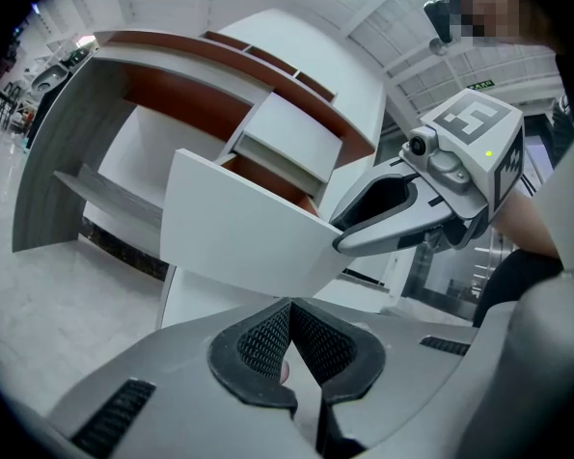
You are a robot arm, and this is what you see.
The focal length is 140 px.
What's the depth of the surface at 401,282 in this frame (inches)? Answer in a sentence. Along the camera's viewing axis, the surface at 401,282 is 50.5 inches out.
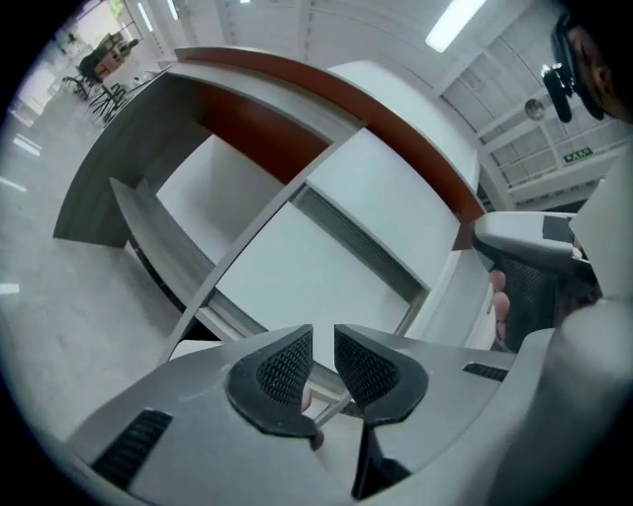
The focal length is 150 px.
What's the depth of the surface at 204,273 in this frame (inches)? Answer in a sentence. Along the camera's viewing axis, the surface at 204,273 is 13.5 inches out.
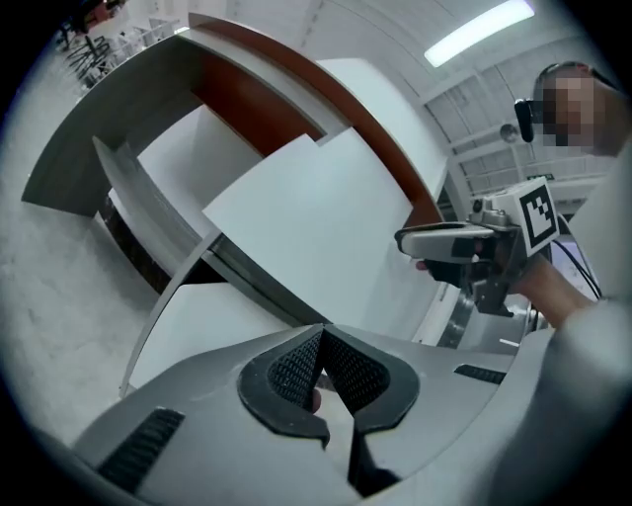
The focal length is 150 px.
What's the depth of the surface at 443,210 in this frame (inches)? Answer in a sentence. Along the camera's viewing axis, the surface at 443,210 is 74.6 inches out.
